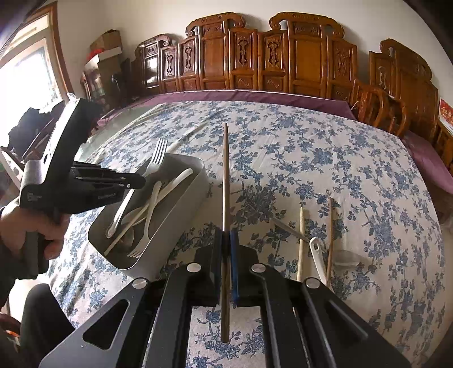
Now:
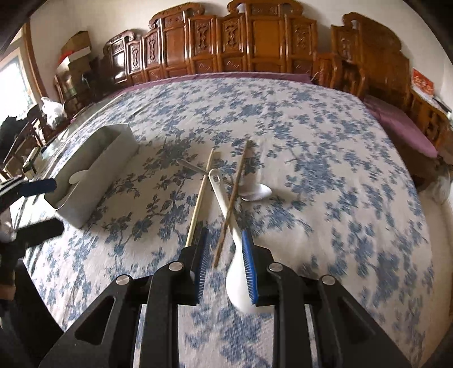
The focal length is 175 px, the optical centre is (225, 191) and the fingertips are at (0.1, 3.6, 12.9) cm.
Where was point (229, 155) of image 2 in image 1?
[318, 215]
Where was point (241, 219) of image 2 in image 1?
[335, 285]
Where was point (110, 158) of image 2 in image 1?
[186, 205]
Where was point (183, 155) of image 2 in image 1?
[271, 210]
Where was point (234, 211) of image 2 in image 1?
[330, 277]
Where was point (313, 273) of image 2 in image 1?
[376, 322]
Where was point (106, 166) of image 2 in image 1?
[181, 214]
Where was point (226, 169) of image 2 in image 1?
[318, 232]
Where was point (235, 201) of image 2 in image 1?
[330, 269]
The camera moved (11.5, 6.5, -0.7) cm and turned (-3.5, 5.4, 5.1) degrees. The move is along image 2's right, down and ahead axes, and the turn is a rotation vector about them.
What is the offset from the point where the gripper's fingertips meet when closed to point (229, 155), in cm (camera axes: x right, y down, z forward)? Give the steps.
In image 1: (318, 215)
Lens distortion: too large to triangulate
Depth ≈ 26.3 cm
Right of the camera = (x - centre x) · depth / focal length = (229 - 225) · 26.3 / 175 = 0.6 cm
Down from the camera = (y - centre y) · depth / focal length = (155 - 191) · 26.3 / 175 = -5.4 cm
From the fingertips = (right, down, depth) - fingertips = (0.6, -5.4, 26.3) - (0.1, 3.6, 12.9) = (0.5, -9.0, 13.4) cm
Between the fingers? no
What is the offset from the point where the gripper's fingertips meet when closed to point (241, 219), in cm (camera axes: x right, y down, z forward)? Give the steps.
In image 1: (335, 285)
Lens distortion: too large to triangulate
Depth ≈ 19.3 cm
Right of the camera = (x - centre x) · depth / focal length = (241 - 225) · 19.3 / 175 = 1.8 cm
Down from the camera = (y - centre y) · depth / focal length = (219 - 191) · 19.3 / 175 = 3.1 cm
From the fingertips = (right, down, depth) - fingertips = (1.8, 3.1, 19.3) - (0.1, 3.6, 12.9) = (1.7, -0.5, 6.4) cm
Between the fingers? no
